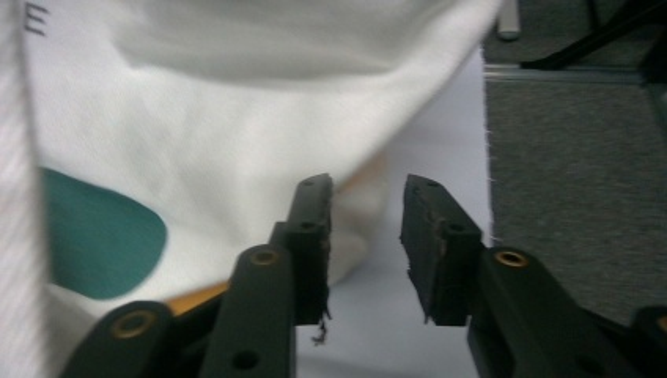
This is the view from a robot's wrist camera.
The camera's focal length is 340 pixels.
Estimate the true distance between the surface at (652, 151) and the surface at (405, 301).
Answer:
approximately 114 cm
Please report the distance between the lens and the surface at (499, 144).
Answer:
approximately 102 cm
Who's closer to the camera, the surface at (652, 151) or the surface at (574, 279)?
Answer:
the surface at (574, 279)
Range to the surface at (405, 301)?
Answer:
approximately 19 cm
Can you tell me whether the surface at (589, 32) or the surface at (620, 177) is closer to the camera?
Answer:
the surface at (620, 177)
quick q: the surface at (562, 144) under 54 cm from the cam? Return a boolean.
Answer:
false
